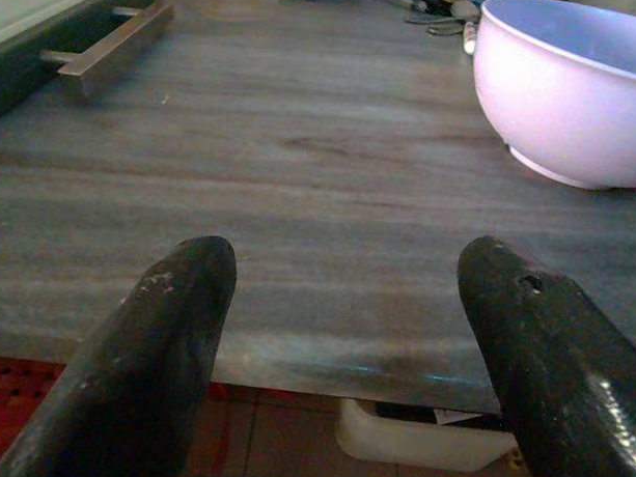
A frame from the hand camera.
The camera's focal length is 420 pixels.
I'm trying to tell which is farther from the camera, point (x=384, y=116) or point (x=43, y=265).
Answer: Point (x=384, y=116).
I'm trying to tell which is farther from the camera, point (x=300, y=209) or point (x=248, y=53).
Answer: Point (x=248, y=53).
Point (x=55, y=160) closer than 30 centimeters to the lens?
Answer: Yes.
i need the depth for point (x=568, y=84)
Answer: About 16.4 centimeters.
Tell me if point (x=258, y=164) is beyond 11 centimeters from the camera.
Answer: Yes.
